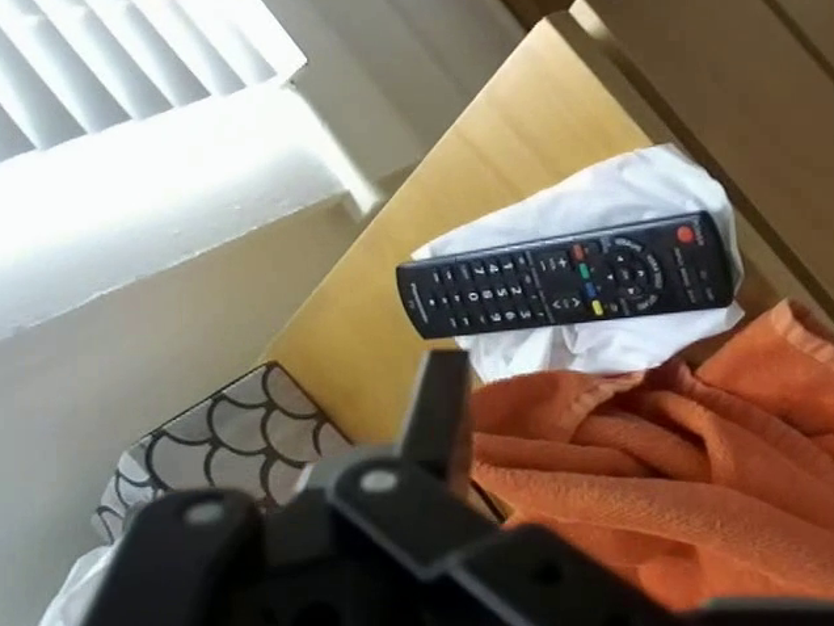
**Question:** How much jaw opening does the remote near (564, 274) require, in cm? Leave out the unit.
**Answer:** 5.1

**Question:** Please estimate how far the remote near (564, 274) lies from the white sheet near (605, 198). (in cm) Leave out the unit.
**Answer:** 4.7

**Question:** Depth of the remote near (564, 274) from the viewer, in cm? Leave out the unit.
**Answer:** 51.4

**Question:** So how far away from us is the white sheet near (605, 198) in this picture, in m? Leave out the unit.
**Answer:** 0.497

